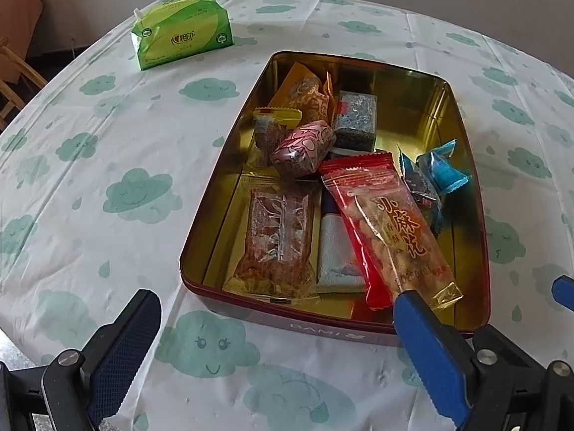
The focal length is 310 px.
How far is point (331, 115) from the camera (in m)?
0.26
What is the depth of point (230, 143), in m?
0.21
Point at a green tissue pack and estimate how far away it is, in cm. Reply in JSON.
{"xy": [182, 37], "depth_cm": 34.2}
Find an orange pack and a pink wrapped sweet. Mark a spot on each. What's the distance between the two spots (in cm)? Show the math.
Orange pack: pixel (301, 94), depth ≈ 26.5 cm
Pink wrapped sweet: pixel (303, 150), depth ≈ 20.5 cm
Gap across the image ≈ 6.4 cm
Depth gap = 26.5 − 20.5 = 6.0 cm
Distance = √(gap across the image² + depth gap²) = √(6.4² + 6.0²) = 8.8 cm
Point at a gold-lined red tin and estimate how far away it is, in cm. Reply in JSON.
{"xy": [422, 89], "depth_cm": 26.4}
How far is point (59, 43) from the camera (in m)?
1.55
